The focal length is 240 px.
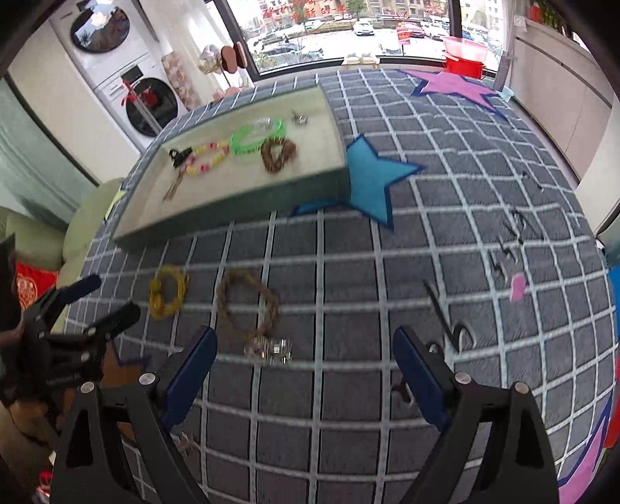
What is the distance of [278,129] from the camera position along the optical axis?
0.255 meters

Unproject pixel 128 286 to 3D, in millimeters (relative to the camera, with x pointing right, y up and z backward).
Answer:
(-208, -26, -226)

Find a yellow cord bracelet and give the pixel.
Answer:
(168,291)

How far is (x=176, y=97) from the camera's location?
1320 millimetres

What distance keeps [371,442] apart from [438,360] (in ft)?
0.268

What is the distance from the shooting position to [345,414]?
124mm

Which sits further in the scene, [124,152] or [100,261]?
[124,152]

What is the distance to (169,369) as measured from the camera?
72 mm

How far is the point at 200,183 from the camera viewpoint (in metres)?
0.264

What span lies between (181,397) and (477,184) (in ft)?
0.862

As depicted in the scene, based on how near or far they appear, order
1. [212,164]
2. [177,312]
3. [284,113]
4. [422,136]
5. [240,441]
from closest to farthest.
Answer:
[240,441]
[177,312]
[422,136]
[212,164]
[284,113]

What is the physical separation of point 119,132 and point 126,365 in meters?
1.188

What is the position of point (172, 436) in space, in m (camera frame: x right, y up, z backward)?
(-0.109, -0.143, -0.137)

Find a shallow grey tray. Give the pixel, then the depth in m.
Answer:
(232,209), 0.203 m

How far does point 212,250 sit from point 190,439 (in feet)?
0.556

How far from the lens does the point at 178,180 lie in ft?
0.928

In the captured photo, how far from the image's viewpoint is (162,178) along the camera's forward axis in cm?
31.1

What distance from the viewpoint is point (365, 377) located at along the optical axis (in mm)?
133

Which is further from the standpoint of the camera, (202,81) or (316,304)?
(202,81)

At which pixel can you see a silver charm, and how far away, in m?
[280, 351], 0.154 m
